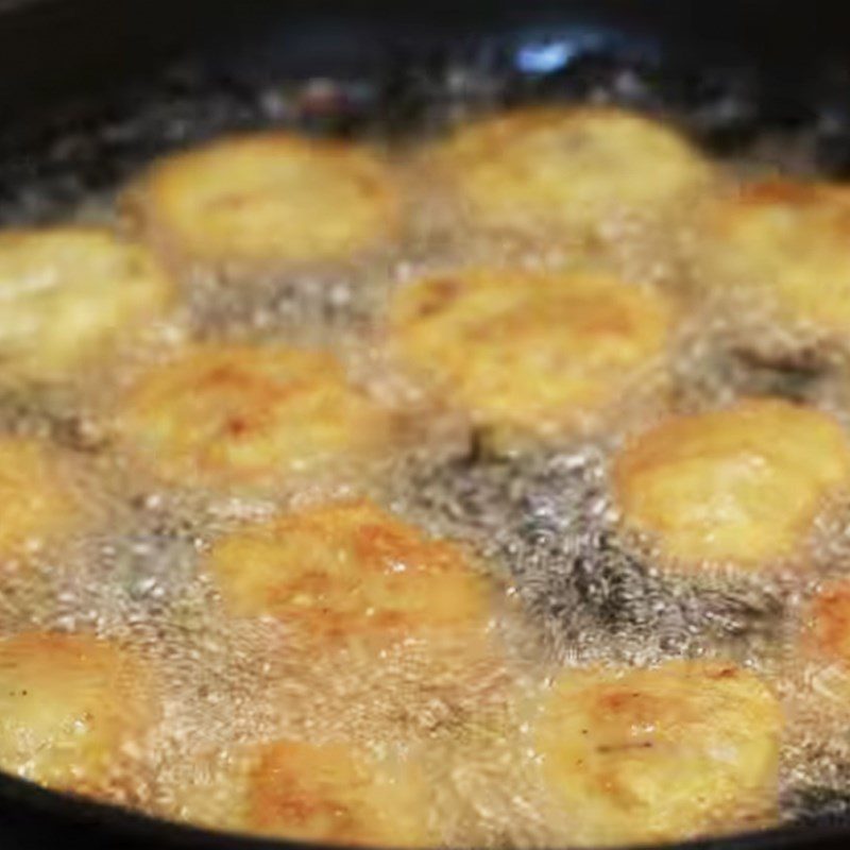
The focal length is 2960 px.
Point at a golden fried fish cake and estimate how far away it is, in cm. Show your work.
Position in the image: (529, 343)
Opposite edges: (391, 339), (665, 347)
Span in the image = √((665 − 391)² + (347 − 339)²) = 274 px
Real span ≈ 5.8 cm
Depth = focal length × real span ÷ span in the image = 2960 × 5.8 ÷ 274 = 62.7 cm
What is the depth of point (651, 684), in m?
0.546
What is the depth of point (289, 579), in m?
0.569
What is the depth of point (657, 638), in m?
0.560
